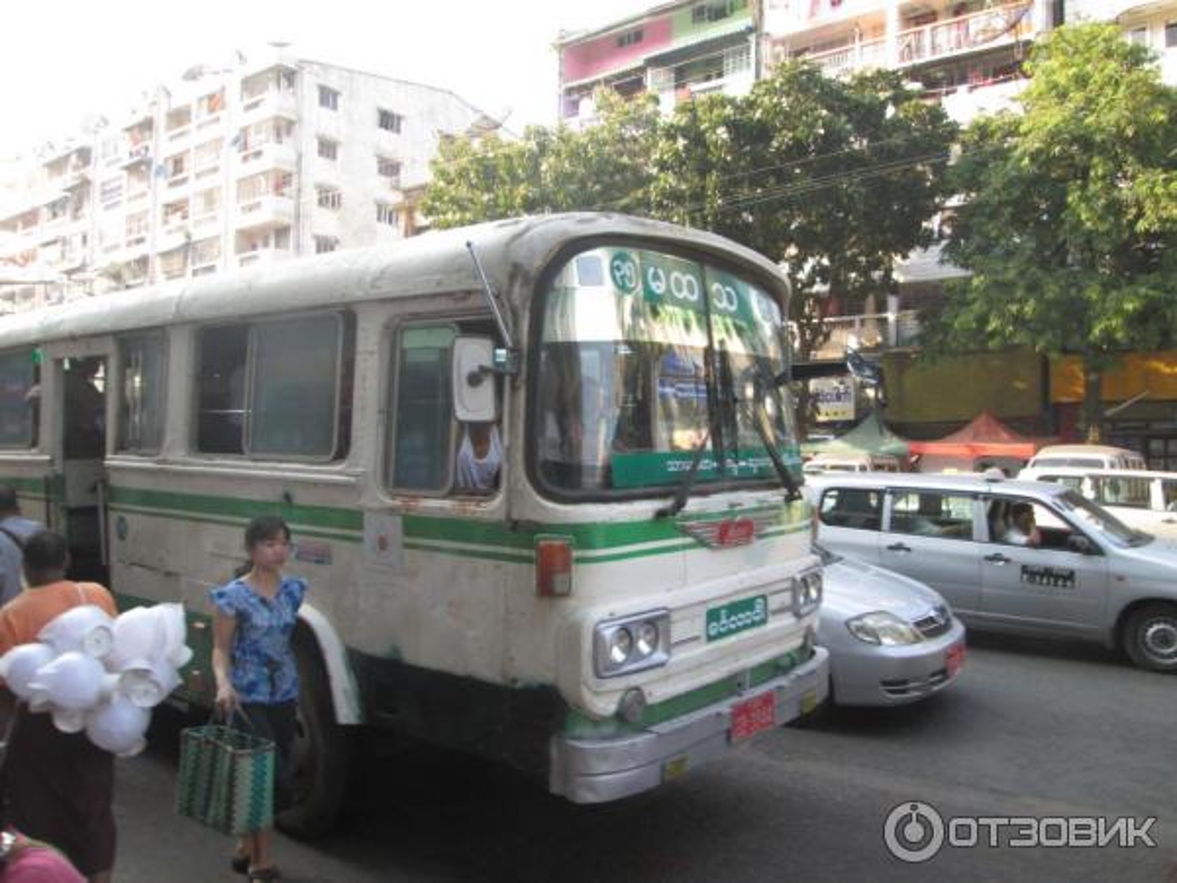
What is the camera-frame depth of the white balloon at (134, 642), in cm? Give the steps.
Edge pixels: (134, 607), (134, 664)
True size parallel to the image plane ≈ 17.3 cm
Size in the image = 664 - 607 = 57 px
Focal length ≈ 970 px
Distance from the camera = focal length · true size / size in the image = 970 · 17.3 / 57 = 294.4 cm
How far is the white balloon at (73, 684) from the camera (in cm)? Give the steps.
Edge pixels: (31, 683), (104, 683)
True size parallel to the image plane ≈ 21.4 cm
Size in the image = 104 - 31 = 73 px
Distance from the camera = focal length · true size / size in the image = 970 · 21.4 / 73 = 284.4 cm
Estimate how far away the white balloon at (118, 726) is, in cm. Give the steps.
Edge pixels: (88, 717), (145, 742)
True size parallel to the image plane ≈ 19.1 cm
Size in the image = √((145 - 88)² + (742 - 717)²) = 62 px
Distance from the camera = focal length · true size / size in the image = 970 · 19.1 / 62 = 298.8 cm
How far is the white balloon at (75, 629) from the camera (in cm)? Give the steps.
Edge pixels: (37, 638), (112, 638)
True size parallel to the image plane ≈ 22.2 cm
Size in the image = 112 - 37 = 75 px
Distance from the camera = focal length · true size / size in the image = 970 · 22.2 / 75 = 287.1 cm
